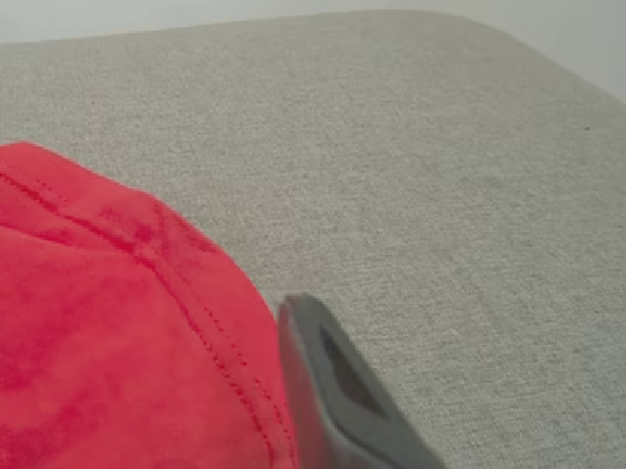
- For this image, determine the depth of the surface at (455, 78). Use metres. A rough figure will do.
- 0.39 m
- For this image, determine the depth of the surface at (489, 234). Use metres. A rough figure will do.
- 0.27 m
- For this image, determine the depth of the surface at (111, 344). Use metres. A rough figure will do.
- 0.17 m
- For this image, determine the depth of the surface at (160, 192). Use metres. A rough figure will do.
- 0.26 m
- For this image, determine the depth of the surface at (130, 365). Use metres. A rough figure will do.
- 0.17 m
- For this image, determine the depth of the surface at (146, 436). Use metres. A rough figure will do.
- 0.16 m
